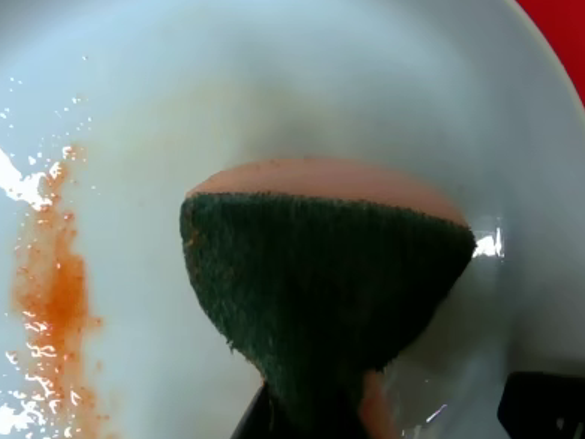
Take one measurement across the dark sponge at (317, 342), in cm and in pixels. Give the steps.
True size ≈ 3.7 cm
Opposite edges: (311, 425), (330, 200)
Size in the image = √((330 − 311)² + (425 − 200)²) = 226 px
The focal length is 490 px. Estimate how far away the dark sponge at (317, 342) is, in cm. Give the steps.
Depth = focal length × true size ÷ size in the image = 490 × 3.7 ÷ 226 = 8.0 cm
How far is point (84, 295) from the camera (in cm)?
11.0
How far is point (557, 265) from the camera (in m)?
0.130
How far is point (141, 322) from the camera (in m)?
0.114
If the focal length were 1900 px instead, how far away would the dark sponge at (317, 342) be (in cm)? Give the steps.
Depth = focal length × true size ÷ size in the image = 1900 × 3.7 ÷ 226 = 31.1 cm
